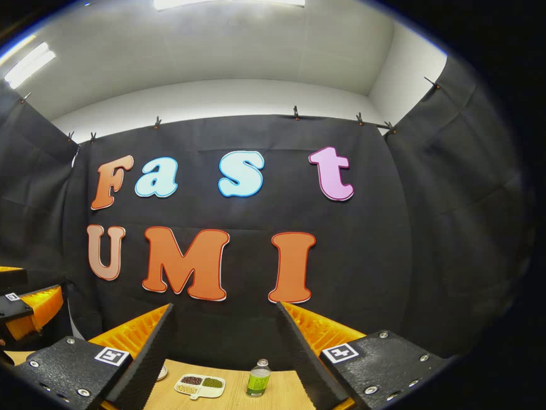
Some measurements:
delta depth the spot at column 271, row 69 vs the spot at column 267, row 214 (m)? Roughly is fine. 1.01
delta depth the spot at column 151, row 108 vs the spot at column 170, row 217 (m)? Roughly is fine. 0.80
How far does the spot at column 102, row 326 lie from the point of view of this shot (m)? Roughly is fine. 0.49
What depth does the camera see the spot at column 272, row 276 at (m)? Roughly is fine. 0.67
